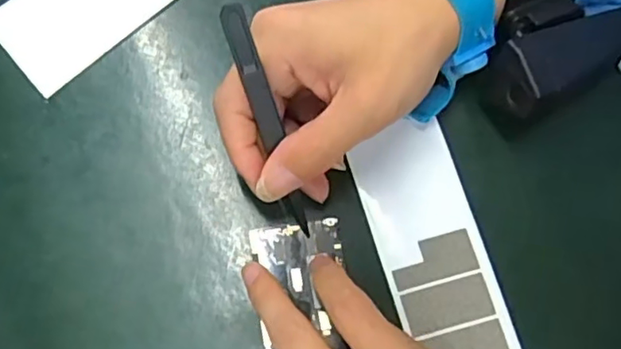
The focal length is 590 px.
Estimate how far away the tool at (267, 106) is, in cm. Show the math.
Edges: (228, 4), (307, 237)
Physical span across the line of sight ≈ 10.6 cm
Apparent span = √((307 - 228)² + (237 - 4)²) = 246 px
Distance = focal length × physical span / apparent span = 590 × 10.6 / 246 = 25.4 cm
